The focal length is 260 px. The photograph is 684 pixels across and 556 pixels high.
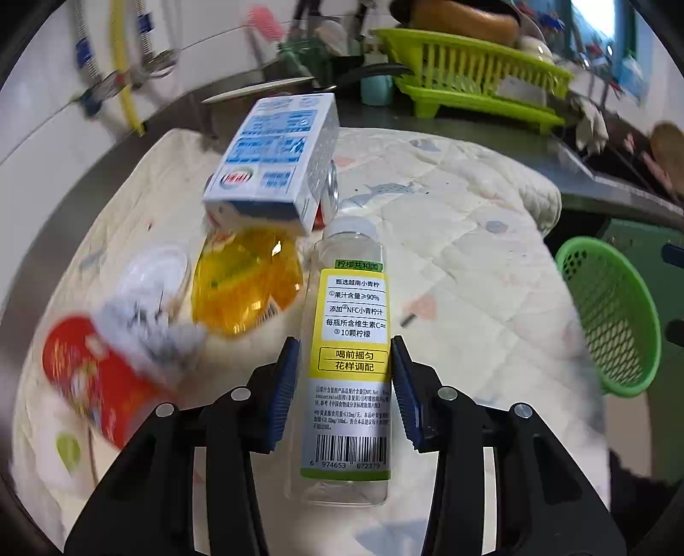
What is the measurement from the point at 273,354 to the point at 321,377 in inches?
3.03

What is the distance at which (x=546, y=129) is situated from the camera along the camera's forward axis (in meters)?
0.383

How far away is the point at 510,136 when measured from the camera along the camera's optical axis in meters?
0.375

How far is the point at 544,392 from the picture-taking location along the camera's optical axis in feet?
0.421

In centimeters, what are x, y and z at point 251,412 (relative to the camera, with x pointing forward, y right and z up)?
(7.3, -3.0, -4.4)

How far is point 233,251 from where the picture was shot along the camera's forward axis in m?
0.156

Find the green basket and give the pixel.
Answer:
[616, 317]

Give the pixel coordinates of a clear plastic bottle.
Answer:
(351, 342)

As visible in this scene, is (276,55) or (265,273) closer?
(265,273)

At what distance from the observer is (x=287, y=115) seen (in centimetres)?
15.6

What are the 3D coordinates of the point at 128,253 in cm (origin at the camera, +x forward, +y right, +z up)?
(24.2, -26.7, 2.8)

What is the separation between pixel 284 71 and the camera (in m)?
0.413

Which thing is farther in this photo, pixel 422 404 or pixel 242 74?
pixel 242 74

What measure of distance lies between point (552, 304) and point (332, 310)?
184 millimetres

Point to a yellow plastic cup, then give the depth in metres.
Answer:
[246,282], 0.161 metres

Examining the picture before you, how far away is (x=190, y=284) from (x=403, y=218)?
0.204 meters

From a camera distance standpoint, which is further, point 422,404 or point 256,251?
point 256,251

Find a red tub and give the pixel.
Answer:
[94, 377]

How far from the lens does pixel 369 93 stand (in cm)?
44.9

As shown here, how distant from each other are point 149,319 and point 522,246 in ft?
0.997

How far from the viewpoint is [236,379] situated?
6.16 inches
